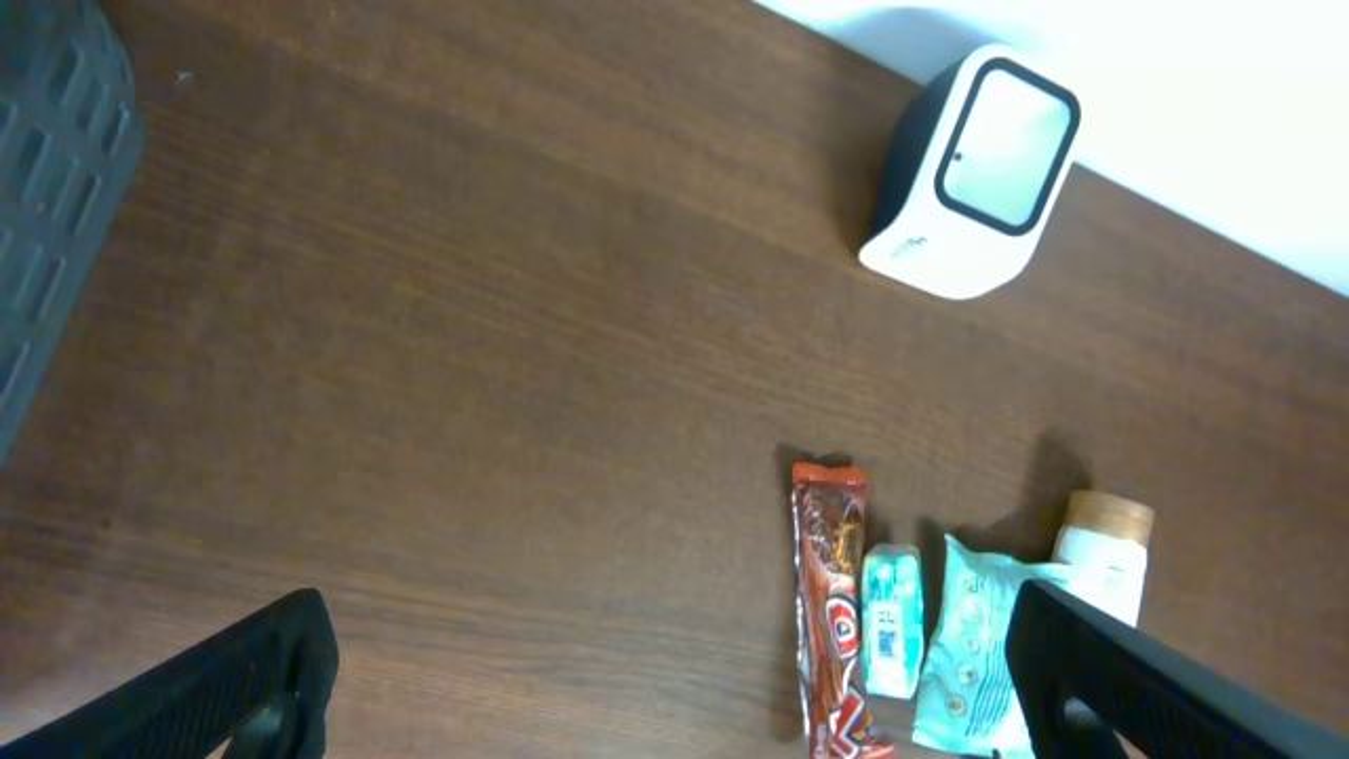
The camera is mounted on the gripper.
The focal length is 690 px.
Prompt: Length of the green packet near 892,570 (longest side)? Reply in plain English.
Response: At its longest, the green packet near 892,570 measures roughly 85 millimetres.

